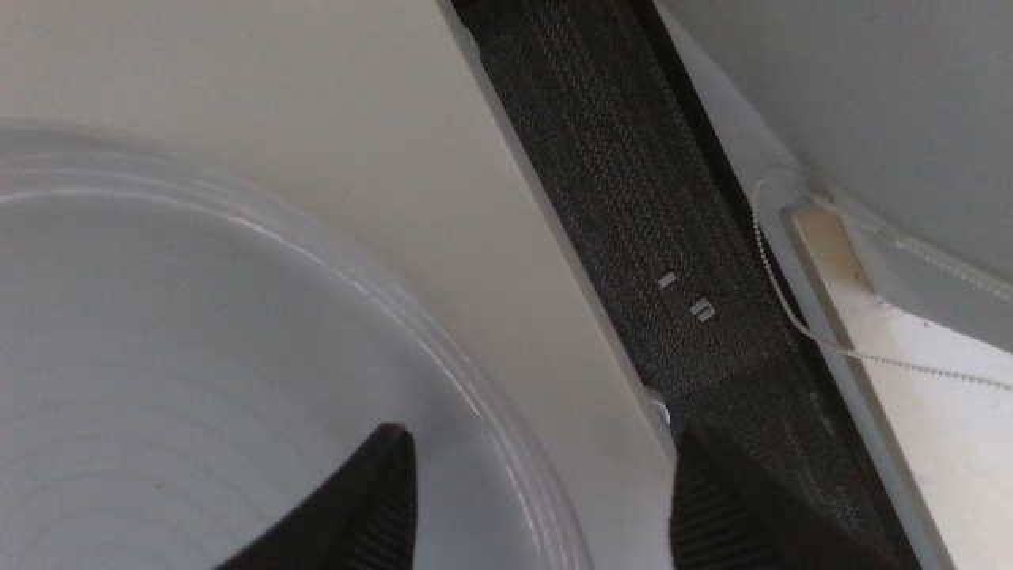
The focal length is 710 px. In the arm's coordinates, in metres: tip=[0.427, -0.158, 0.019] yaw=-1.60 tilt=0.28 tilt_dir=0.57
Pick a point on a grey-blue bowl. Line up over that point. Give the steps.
Grey-blue bowl: pixel (176, 380)
Spot straight below the gripper: (557, 437)
Gap right in the image ≈ -0.078 m
Gap up in the image ≈ 0.007 m
Image right, in the arm's axes = (cos(yaw), sin(yaw)) = (cos(-1.60), sin(-1.60)) = (-0.029, -1.000)
Image up, in the arm's axes = (-sin(yaw), cos(yaw)) = (1.000, -0.029)
Move = gap right × image right + gap up × image up = -0.078 × (-0.029, -1.000) + 0.007 × (1.000, -0.029) = (0.009, 0.078) m
Goal = tip + move = (0.427, -0.158) + (0.009, 0.078) = (0.436, -0.080) m
Length of the move = √(0.009² + 0.078²) = 0.079 m
Already lined up (within 0.02 m)? 0.079 ≥ 0.02, so no
